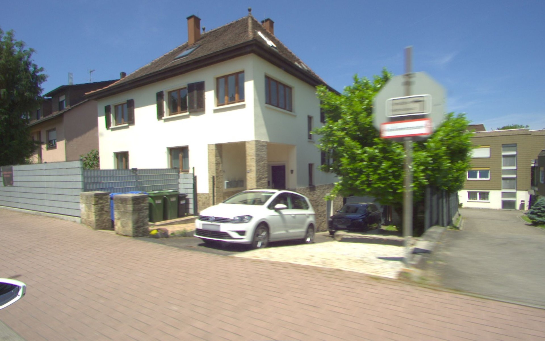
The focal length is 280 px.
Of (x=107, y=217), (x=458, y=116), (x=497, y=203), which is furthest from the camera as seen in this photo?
(x=497, y=203)

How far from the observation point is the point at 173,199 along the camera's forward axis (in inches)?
421

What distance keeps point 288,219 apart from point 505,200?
40844 millimetres

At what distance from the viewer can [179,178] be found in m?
11.8

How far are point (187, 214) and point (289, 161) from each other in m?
5.58

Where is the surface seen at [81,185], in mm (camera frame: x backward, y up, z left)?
(-8243, -266, 5674)

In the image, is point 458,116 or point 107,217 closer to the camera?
point 107,217

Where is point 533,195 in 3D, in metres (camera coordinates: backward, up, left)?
(-29.59, -1.98, -27.64)

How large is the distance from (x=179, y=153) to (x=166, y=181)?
2788 mm

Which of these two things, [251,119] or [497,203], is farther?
[497,203]

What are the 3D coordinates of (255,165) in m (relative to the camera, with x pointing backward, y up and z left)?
(-11.07, 0.38, 0.71)

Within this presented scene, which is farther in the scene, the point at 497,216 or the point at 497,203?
the point at 497,203

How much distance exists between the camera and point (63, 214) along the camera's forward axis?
8947 millimetres

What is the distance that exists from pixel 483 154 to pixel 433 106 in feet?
137

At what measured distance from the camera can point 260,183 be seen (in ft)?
37.0

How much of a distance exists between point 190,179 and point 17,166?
6768 millimetres

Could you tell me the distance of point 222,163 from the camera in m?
12.5

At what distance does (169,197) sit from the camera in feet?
34.7

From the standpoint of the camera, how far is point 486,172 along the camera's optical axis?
42.2m

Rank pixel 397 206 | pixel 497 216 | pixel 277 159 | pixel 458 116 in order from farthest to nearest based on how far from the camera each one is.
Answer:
pixel 497 216
pixel 277 159
pixel 458 116
pixel 397 206

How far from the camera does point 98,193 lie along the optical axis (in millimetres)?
7788

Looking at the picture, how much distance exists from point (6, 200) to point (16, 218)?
4159 mm

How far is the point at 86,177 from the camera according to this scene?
882 cm
